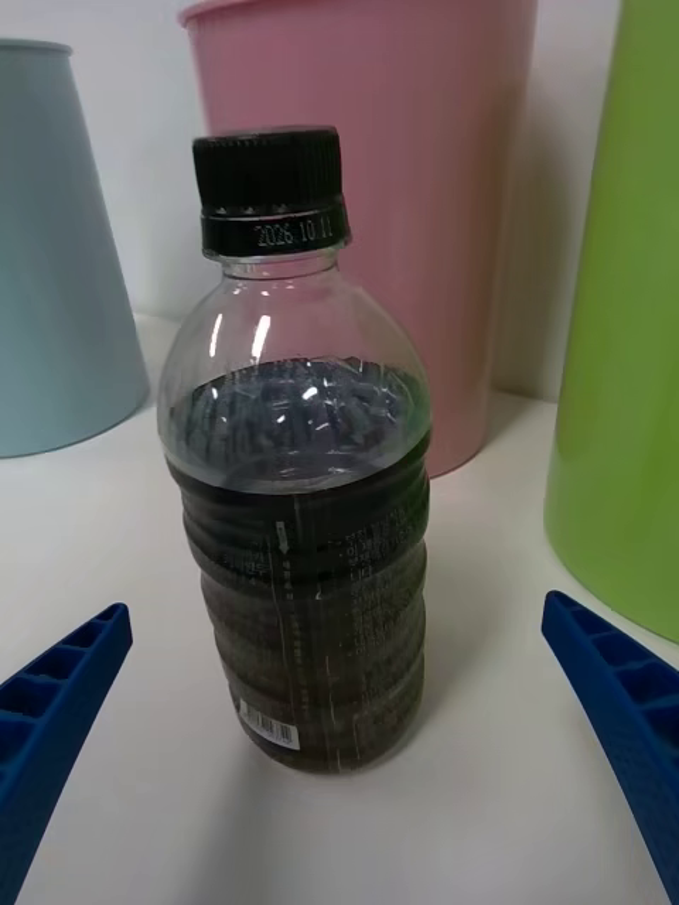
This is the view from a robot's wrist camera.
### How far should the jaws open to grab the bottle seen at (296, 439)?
Roughly 6.1 cm.

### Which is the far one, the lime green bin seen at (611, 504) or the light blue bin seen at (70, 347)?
The light blue bin is the farther one.

